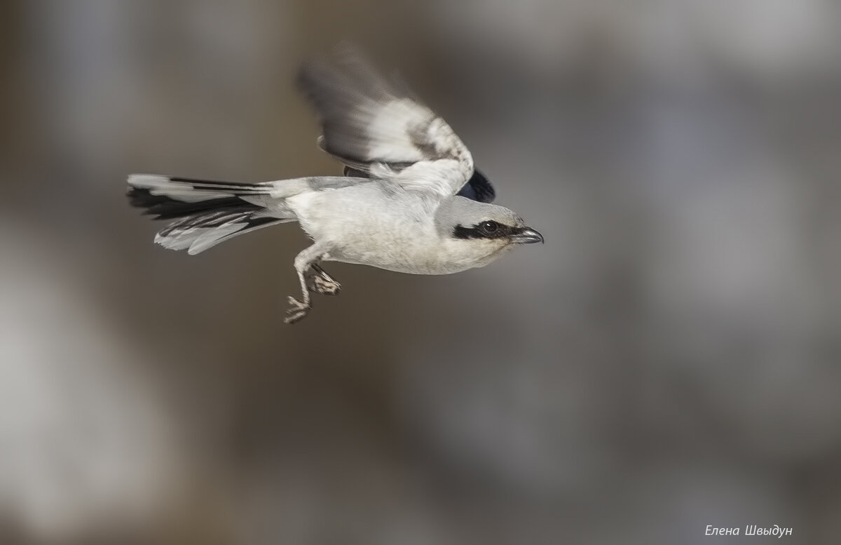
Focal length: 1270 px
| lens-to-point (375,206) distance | 0.712 meters. |
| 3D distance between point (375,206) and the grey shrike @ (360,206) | 0.008 meters. |
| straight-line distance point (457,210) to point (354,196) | 0.061 meters. |
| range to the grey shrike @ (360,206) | 0.711 meters. |
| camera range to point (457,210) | 0.704 meters. |
